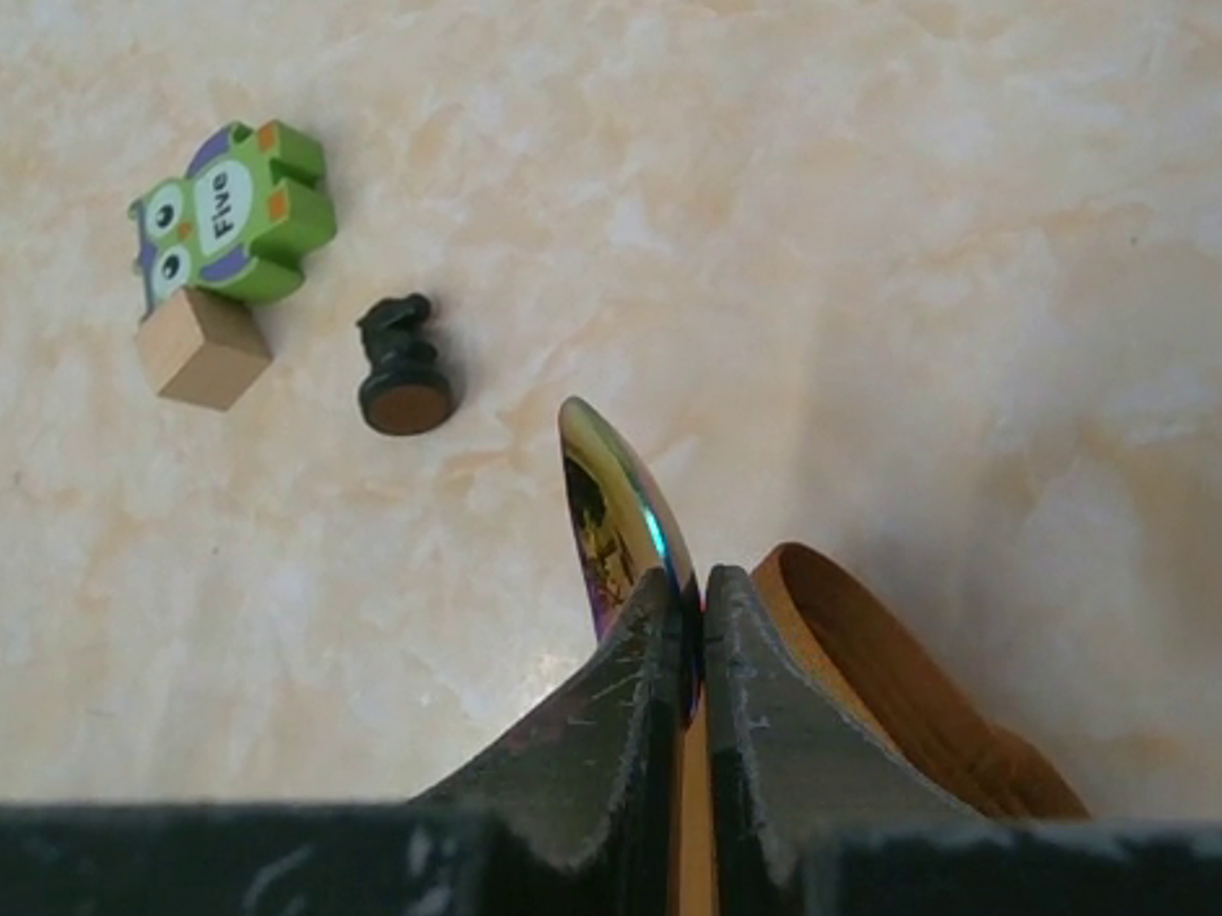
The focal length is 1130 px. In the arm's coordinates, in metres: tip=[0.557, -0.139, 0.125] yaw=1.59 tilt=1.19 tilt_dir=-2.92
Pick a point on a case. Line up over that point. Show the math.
Case: pixel (875, 668)
Spot straight below the gripper: (903, 645)
Offset right in the picture: about -0.002 m
Offset up in the picture: about -0.005 m
Picture right, in the arm's axes = (cos(yaw), sin(yaw)) = (cos(1.59), sin(1.59)) = (-0.019, 1.000)
Picture up, in the arm's axes = (-sin(yaw), cos(yaw)) = (-1.000, -0.019)
Move = offset right * picture right + offset up * picture up = -0.002 * (-0.019, 1.000) + (-0.005) * (-1.000, -0.019) = (0.005, -0.002) m
Target = tip + move = (0.557, -0.139) + (0.005, -0.002) = (0.562, -0.141) m
Length of the move = sqrt(0.005^2 + (-0.002)^2) = 0.005 m
Already lined up (within 0.02 m)? 0.005 < 0.02, so yes
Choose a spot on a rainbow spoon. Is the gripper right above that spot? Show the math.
Rainbow spoon: pixel (611, 504)
Spot straight below the gripper: (903, 645)
Offset right in the picture: about -0.009 m
Offset up in the picture: about 0.011 m
Picture right, in the arm's axes = (cos(yaw), sin(yaw)) = (cos(1.59), sin(1.59)) = (-0.019, 1.000)
Picture up, in the arm's axes = (-sin(yaw), cos(yaw)) = (-1.000, -0.019)
Move = offset right * picture right + offset up * picture up = -0.009 * (-0.019, 1.000) + 0.011 * (-1.000, -0.019) = (-0.011, -0.009) m
Target = tip + move = (0.557, -0.139) + (-0.011, -0.009) = (0.546, -0.148) m
Length of the move = sqrt((-0.011)^2 + (-0.009)^2) = 0.014 m
Lined up (within 0.02 m)? 0.014 < 0.02, so yes
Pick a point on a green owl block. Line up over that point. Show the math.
Green owl block: pixel (232, 214)
Spot straight below the gripper: (903, 645)
Offset right in the picture: about -0.203 m
Offset up in the picture: about 0.137 m
Picture right, in the arm's axes = (cos(yaw), sin(yaw)) = (cos(1.59), sin(1.59)) = (-0.019, 1.000)
Picture up, in the arm's axes = (-sin(yaw), cos(yaw)) = (-1.000, -0.019)
Move = offset right * picture right + offset up * picture up = -0.203 * (-0.019, 1.000) + 0.137 * (-1.000, -0.019) = (-0.133, -0.206) m
Target = tip + move = (0.557, -0.139) + (-0.133, -0.206) = (0.424, -0.345) m
Length of the move = sqrt((-0.133)^2 + (-0.206)^2) = 0.245 m
Already lined up (within 0.02 m)? 0.245 >= 0.02, so no
